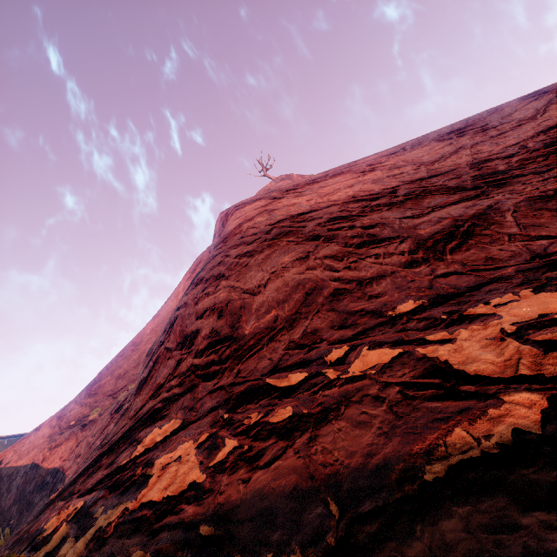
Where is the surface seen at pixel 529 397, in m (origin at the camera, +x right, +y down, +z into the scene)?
(1.15, 0.54, 1.27)

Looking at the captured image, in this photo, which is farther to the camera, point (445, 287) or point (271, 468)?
point (445, 287)

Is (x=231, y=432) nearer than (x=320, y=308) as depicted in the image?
Yes

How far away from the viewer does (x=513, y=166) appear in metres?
5.55

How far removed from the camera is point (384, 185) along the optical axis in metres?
7.24

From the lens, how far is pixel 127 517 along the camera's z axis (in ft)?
6.21

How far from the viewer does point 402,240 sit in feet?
13.8

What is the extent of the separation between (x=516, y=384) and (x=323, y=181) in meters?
9.30

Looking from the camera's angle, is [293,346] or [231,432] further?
[293,346]

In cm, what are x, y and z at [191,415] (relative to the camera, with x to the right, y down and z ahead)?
(-92, 145, 295)

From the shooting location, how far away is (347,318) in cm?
333

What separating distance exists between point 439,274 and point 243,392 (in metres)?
2.61

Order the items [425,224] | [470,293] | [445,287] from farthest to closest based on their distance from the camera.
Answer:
[425,224] → [445,287] → [470,293]

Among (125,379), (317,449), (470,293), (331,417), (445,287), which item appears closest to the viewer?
(317,449)

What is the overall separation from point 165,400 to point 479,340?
377cm

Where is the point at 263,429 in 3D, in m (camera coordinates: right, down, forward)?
(-0.11, 1.12, 2.07)

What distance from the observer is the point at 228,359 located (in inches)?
152

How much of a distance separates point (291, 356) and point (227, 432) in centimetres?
108

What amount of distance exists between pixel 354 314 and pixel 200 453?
2.12 meters

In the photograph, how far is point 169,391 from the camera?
4.11 metres

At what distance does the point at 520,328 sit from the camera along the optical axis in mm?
1834

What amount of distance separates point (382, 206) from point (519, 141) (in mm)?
4201

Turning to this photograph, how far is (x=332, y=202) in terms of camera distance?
7.20 metres
